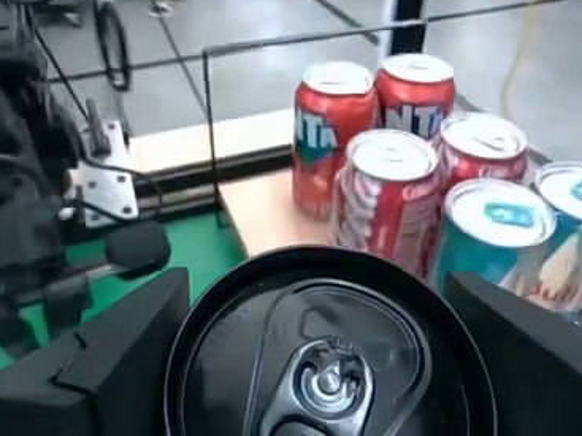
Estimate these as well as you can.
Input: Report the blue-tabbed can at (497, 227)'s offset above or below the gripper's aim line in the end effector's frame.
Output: Down: 4.6 cm.
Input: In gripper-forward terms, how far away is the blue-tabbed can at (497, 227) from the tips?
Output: 14.1 cm.
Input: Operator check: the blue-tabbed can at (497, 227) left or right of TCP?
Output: Right.
